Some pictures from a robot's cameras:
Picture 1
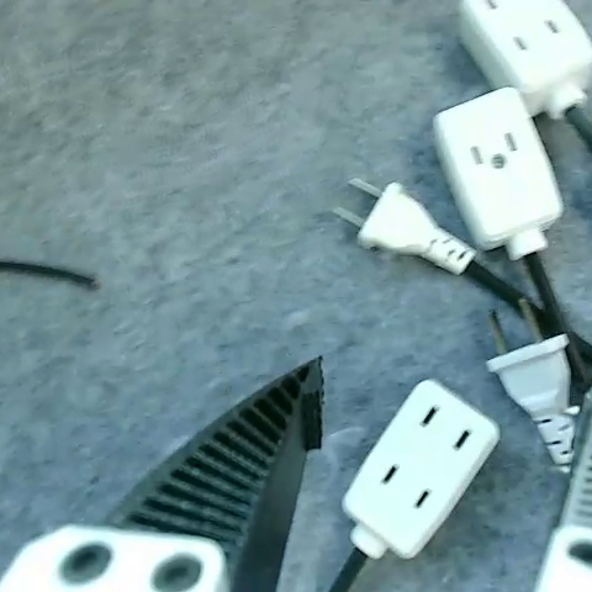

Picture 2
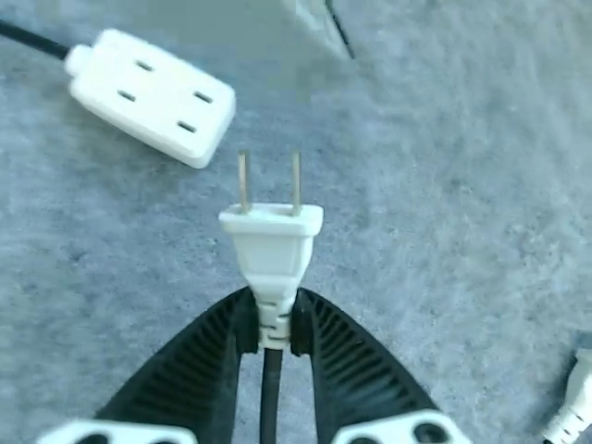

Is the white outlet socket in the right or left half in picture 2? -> left
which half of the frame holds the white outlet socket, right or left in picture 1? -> right
